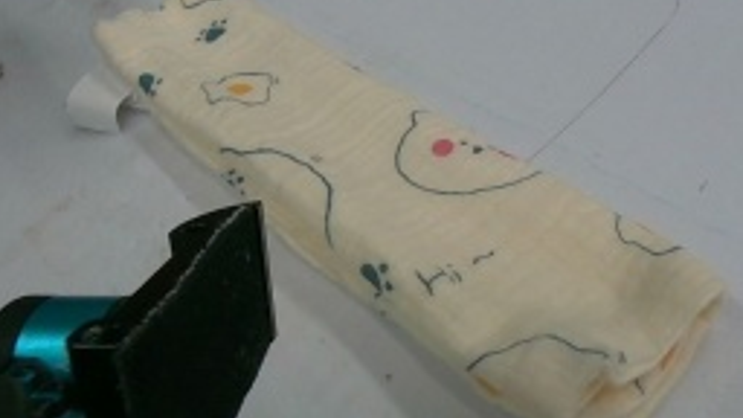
**Question:** How much jaw opening does the fabric @ (558,300) require? Give it in metres. Leave out the unit.
**Answer:** 0.067

